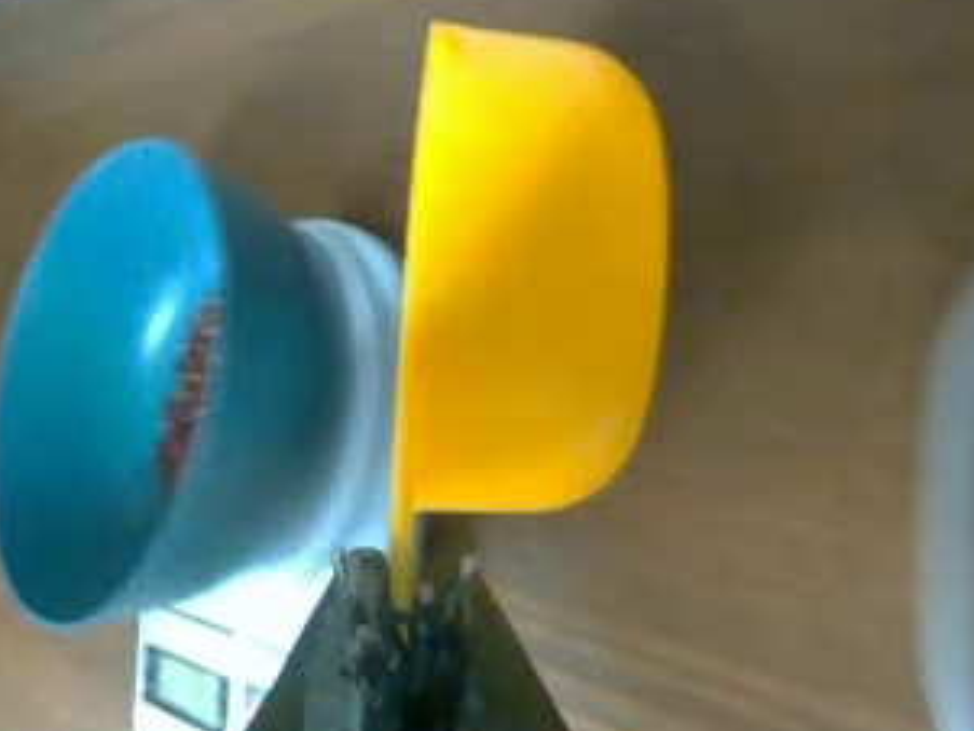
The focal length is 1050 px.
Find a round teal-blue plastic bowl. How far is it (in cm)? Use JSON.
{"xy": [163, 240], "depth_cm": 42.7}
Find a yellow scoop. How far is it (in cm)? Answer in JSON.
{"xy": [538, 224], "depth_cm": 10.6}
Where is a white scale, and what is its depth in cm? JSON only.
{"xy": [215, 642], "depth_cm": 40.8}
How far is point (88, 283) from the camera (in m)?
0.43
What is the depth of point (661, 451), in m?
0.31
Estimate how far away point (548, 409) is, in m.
0.10
